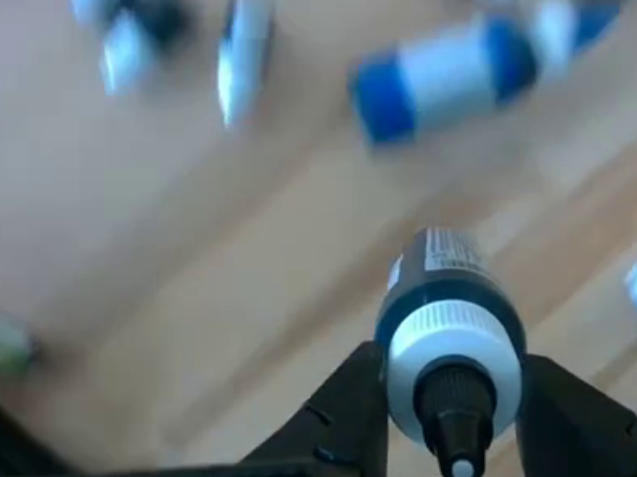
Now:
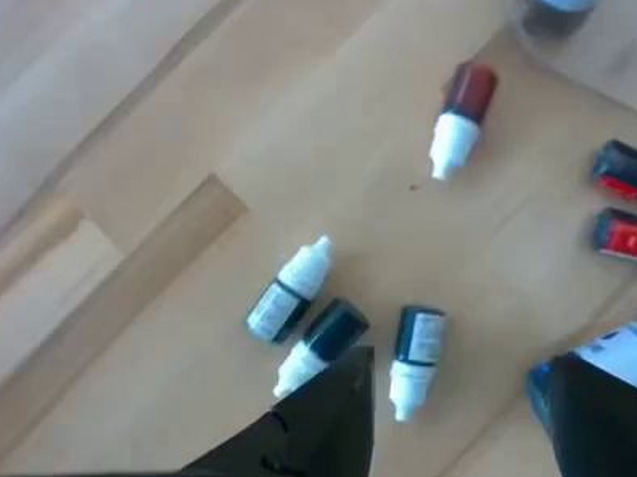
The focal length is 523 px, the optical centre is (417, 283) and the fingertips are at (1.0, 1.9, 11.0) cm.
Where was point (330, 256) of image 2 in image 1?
out of view
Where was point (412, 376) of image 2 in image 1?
[238, 70]
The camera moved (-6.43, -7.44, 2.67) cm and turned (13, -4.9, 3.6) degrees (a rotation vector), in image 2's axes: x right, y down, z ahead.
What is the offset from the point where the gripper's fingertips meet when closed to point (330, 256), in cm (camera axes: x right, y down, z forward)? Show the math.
Same point in image 1: out of view, so can't triangulate
Depth by eye ≈ 22.7 cm
Right of the camera = (x - centre x) × depth / focal length = (330 - 417) × 22.7 / 523 = -3.8 cm
Down from the camera = (y - centre y) × depth / focal length = (256 - 283) × 22.7 / 523 = -1.2 cm
From the fingertips = (right, down, depth) - fingertips = (-3.8, -1.2, 22.7) - (1.0, 1.9, 11.0) = (-4.8, -3.1, 11.7) cm
Between the fingers? no
